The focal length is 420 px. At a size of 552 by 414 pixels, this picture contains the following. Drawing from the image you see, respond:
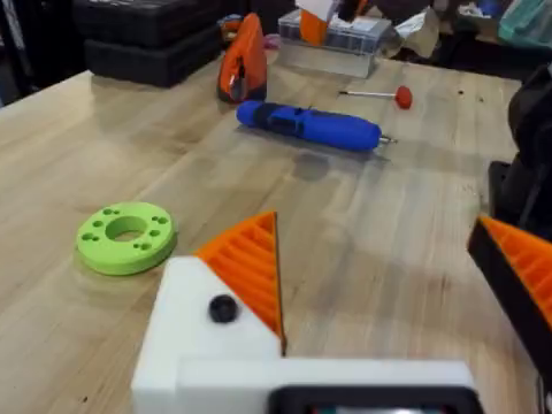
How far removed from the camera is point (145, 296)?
0.361 meters

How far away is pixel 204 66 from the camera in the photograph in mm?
823

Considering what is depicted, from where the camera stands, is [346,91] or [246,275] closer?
[246,275]

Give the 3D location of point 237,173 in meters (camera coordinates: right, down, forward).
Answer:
(-0.048, -0.042, 0.525)

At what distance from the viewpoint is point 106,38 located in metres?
0.712

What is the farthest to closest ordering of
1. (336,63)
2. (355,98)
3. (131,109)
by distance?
(336,63)
(355,98)
(131,109)

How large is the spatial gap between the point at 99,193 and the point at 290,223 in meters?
0.220

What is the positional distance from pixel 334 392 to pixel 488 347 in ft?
0.973

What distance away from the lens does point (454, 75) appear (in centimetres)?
86.7

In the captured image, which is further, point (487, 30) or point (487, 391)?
point (487, 30)

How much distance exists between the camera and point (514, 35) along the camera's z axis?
118.8cm

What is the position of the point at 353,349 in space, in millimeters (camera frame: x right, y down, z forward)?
(61, 112, 329)

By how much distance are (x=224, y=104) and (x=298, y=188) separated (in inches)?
10.15

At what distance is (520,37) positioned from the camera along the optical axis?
1189mm

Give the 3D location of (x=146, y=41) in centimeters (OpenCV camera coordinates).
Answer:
(-21.2, -27.1, 69.1)

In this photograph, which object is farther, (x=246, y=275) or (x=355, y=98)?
(x=355, y=98)

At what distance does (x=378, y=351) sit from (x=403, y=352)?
0.063ft

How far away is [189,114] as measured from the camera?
0.649 metres

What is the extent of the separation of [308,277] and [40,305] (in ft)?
0.754

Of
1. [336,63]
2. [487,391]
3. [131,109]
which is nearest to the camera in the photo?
[487,391]

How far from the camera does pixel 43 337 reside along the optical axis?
32.3 centimetres

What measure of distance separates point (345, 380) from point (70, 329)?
0.298 metres

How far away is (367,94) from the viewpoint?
29.56 inches
